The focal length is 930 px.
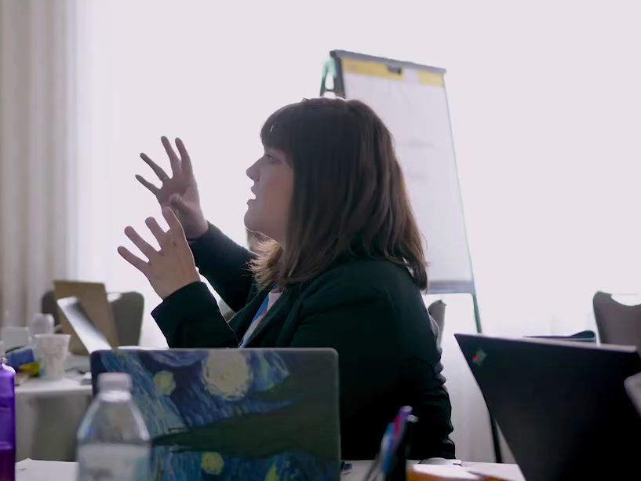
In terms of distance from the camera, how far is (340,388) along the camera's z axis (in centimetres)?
150

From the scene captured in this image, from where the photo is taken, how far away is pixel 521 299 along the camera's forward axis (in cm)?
459

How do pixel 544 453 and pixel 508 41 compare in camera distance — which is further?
pixel 508 41

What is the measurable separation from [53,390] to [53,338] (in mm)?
263

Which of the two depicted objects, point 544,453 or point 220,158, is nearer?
point 544,453

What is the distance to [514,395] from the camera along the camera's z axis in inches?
46.9

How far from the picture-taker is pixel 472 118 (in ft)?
15.2

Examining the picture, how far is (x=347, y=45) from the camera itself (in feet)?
15.2

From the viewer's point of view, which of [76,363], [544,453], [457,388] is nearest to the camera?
[544,453]

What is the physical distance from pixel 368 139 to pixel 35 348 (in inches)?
63.1

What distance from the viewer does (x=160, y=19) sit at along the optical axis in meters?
4.65

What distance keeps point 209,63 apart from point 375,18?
86 cm

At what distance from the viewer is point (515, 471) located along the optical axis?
1392mm

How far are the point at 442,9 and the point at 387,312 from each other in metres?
3.40

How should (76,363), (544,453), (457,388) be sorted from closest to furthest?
(544,453)
(76,363)
(457,388)

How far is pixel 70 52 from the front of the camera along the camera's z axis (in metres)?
4.62

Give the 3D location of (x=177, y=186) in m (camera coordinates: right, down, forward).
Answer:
(-0.35, -0.13, 2.28)

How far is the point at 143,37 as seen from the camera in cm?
465

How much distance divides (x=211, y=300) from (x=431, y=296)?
2.50 m

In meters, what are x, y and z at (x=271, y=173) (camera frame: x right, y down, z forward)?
(-0.09, -0.13, 1.80)

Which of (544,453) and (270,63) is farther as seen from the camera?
(270,63)

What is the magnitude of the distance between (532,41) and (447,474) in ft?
12.6

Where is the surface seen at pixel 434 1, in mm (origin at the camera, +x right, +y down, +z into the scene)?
(568, -1197, 4669)
